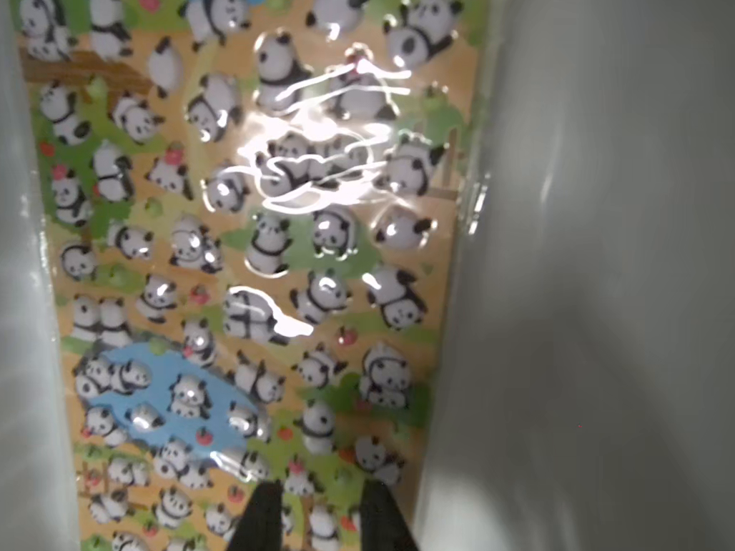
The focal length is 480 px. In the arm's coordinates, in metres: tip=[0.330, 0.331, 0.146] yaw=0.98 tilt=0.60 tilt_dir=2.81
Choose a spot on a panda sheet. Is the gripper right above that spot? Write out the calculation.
Panda sheet: at (249, 63)
Spot straight below the gripper: (336, 492)
Error right in the picture ≈ -0.010 m
Error up in the picture ≈ 0.075 m
Picture right, in the arm's axes = (cos(yaw), sin(yaw)) = (cos(0.98), sin(0.98)) = (0.557, 0.830)
Picture up, in the arm's axes = (-sin(yaw), cos(yaw)) = (-0.830, 0.557)
Move = error right × picture right + error up × picture up = -0.010 × (0.557, 0.830) + 0.075 × (-0.830, 0.557) = (-0.068, 0.033) m
New position = tip + move = (0.330, 0.331) + (-0.068, 0.033) = (0.262, 0.364) m
Length of the move = √((-0.068)² + 0.033²) = 0.076 m
Lined up (within 0.02 m)? 0.076 ≥ 0.02, so no
